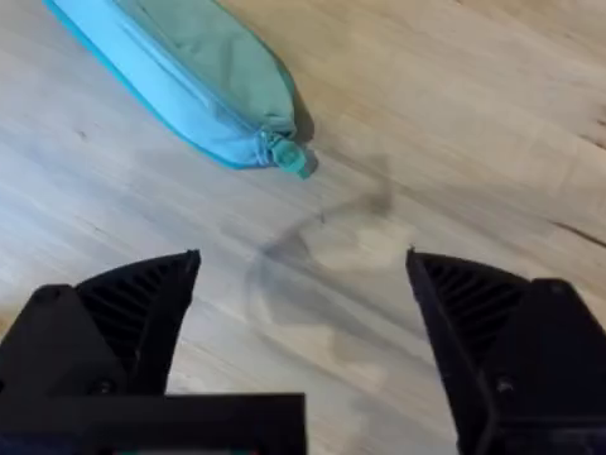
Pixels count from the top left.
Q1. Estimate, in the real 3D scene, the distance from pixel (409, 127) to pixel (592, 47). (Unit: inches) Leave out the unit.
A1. 5.3

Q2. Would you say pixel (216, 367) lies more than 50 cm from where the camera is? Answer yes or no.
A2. no

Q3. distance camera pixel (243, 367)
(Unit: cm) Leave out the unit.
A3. 36.8

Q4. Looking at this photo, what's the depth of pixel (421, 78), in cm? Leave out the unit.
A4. 33.4

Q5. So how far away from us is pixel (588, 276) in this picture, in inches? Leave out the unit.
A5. 13.1

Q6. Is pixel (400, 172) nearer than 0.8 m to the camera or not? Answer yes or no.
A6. yes

